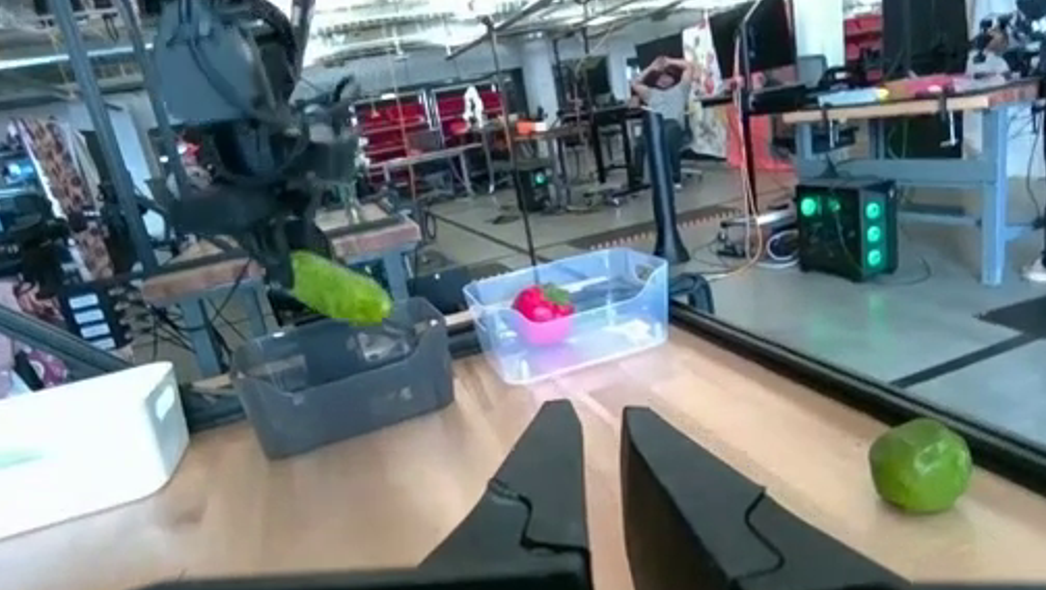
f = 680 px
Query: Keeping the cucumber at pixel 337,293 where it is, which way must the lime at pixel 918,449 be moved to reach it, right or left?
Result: left
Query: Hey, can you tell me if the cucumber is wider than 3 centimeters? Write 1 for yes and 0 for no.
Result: 1
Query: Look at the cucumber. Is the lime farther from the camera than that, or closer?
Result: closer
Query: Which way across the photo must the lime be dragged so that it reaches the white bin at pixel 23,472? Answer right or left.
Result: left
